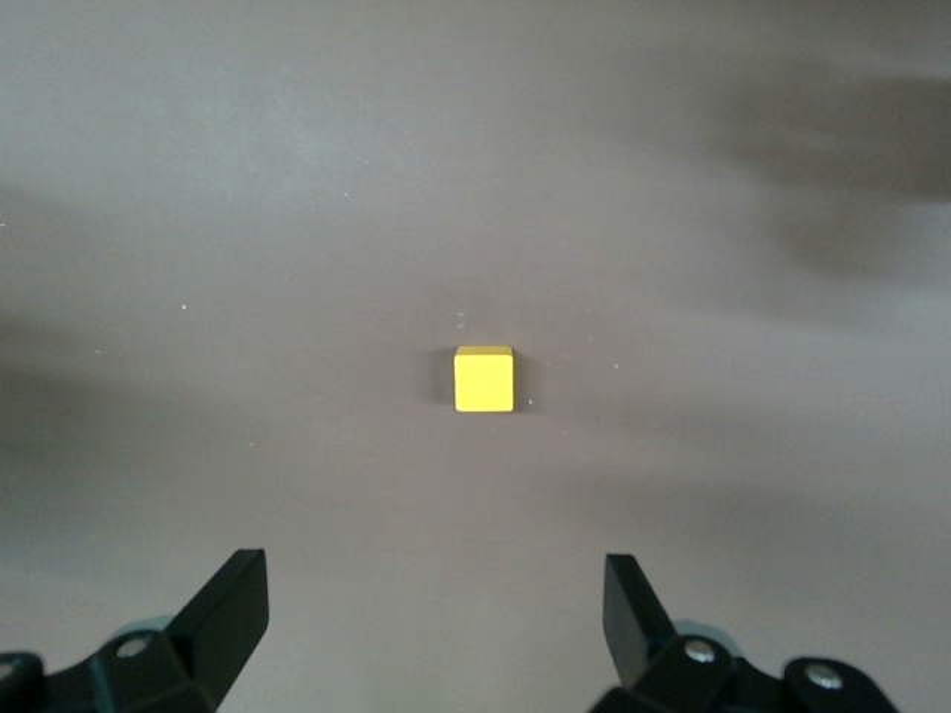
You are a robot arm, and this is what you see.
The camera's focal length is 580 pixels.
EE-frame vertical error the yellow block near x=483, y=367 ... 1.4cm up.
end effector to the yellow block near x=483, y=367 axial ... 33.5cm.
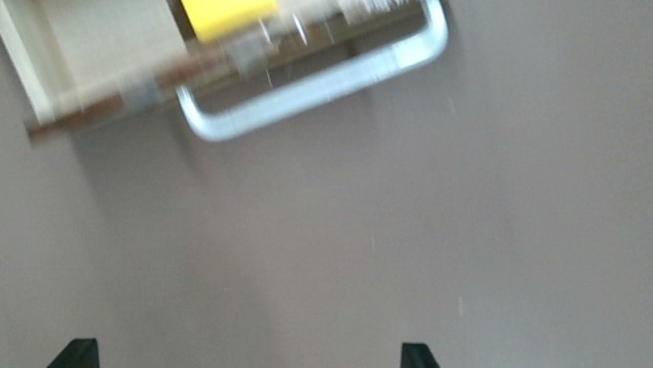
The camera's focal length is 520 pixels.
EE-frame vertical error the handle near x=413, y=52 ... 11.8cm up.
end effector to the handle near x=413, y=52 axial ... 21.9cm.
